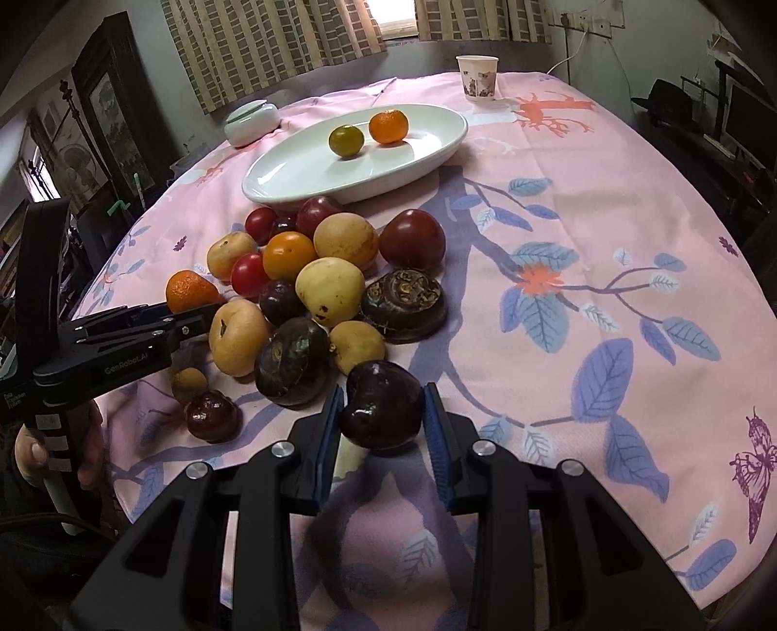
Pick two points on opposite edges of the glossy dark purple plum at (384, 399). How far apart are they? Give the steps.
True size ≈ 3.4 cm
Edges: (375, 449), (391, 362)
Size in pixels = sqrt((391 - 375)^2 + (449 - 362)^2) = 88 px
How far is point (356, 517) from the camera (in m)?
0.093
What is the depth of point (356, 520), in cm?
9.2
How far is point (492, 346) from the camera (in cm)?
14.0
